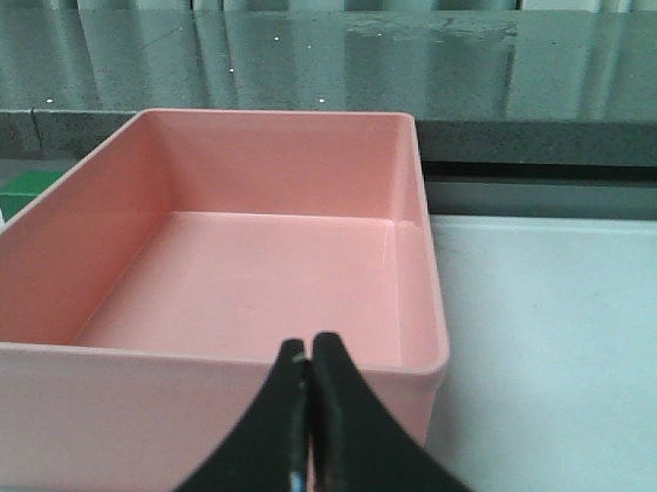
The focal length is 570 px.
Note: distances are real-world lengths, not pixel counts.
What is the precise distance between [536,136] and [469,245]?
0.107m

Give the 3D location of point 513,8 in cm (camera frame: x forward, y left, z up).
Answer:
(102.2, -33.0, 42.3)

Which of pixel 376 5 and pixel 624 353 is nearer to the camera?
pixel 624 353

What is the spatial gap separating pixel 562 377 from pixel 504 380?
3.4 cm

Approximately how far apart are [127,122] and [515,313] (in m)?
0.339

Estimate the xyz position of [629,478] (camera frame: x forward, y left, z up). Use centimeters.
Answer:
(28.7, -14.5, -11.2)

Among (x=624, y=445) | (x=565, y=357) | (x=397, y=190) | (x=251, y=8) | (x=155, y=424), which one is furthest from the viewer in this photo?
(x=251, y=8)

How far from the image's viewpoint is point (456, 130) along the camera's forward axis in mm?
489

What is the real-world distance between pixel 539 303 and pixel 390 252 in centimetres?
11.9

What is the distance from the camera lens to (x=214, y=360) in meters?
0.222

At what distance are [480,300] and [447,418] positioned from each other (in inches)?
4.63

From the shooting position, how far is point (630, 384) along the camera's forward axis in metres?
0.341

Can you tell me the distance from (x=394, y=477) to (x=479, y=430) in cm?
26.5

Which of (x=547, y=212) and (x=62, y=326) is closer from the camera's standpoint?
(x=62, y=326)

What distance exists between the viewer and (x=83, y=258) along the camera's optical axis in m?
0.396

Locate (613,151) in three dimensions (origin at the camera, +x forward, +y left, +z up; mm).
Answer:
(480, -235, 78)

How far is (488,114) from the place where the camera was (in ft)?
1.630

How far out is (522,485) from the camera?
284 mm

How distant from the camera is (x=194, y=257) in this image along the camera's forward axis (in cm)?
46.5

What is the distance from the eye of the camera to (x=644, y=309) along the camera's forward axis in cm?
40.4

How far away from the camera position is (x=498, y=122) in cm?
48.1

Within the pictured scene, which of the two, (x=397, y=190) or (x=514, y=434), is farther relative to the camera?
(x=397, y=190)

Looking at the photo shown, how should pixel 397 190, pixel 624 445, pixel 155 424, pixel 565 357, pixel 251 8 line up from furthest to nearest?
pixel 251 8 → pixel 397 190 → pixel 565 357 → pixel 624 445 → pixel 155 424
